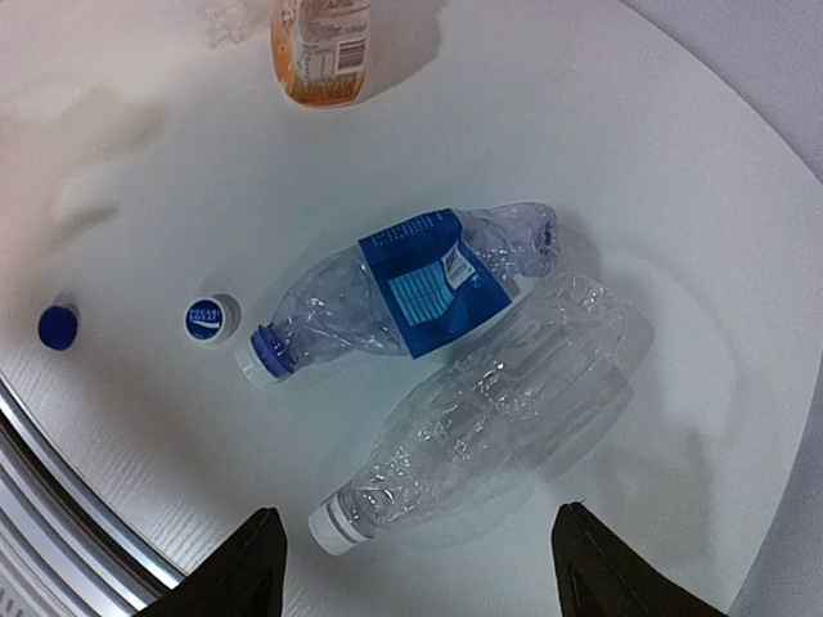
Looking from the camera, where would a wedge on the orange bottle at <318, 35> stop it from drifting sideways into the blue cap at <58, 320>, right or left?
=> left
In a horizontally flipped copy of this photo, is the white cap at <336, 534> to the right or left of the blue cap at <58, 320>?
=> left
